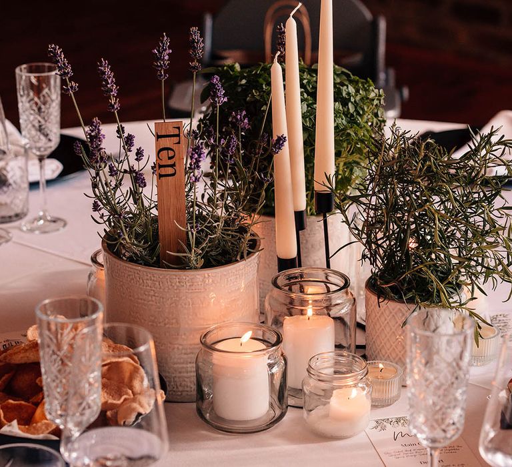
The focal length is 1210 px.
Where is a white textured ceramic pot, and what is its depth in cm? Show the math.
Position in the image: (179, 308)
Opposite edges: (106, 307), (258, 309)
Size in pixels = √((258 − 106)² + (309 − 307)²) = 152 px
Real size ≈ 15.6 cm
Depth = focal length × real size ÷ size in pixels = 1210 × 15.6 ÷ 152 = 124.2 cm
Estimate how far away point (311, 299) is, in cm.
126.1
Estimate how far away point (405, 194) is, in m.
1.24
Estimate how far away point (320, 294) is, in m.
1.26
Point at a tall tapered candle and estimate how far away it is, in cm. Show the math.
Position in the image: (282, 171)
Opposite edges: (276, 55), (286, 257)
Size in pixels = √((286 − 276)² + (257 − 55)²) = 202 px
Real size ≈ 21.6 cm
Depth = focal length × real size ÷ size in pixels = 1210 × 21.6 ÷ 202 = 129.4 cm
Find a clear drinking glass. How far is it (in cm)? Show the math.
Position in the image: (40, 129)
Opposite edges: (37, 63), (44, 233)
Size in pixels = √((44 − 37)² + (233 − 63)²) = 170 px
Real size ≈ 24.3 cm
Depth = focal length × real size ÷ size in pixels = 1210 × 24.3 ÷ 170 = 173.0 cm
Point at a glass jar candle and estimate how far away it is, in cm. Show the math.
Position in the image: (310, 318)
Opposite edges: (297, 406), (318, 267)
Size in pixels = √((318 − 297)² + (406 − 267)²) = 141 px
Real size ≈ 14.7 cm
Depth = focal length × real size ÷ size in pixels = 1210 × 14.7 ÷ 141 = 126.1 cm
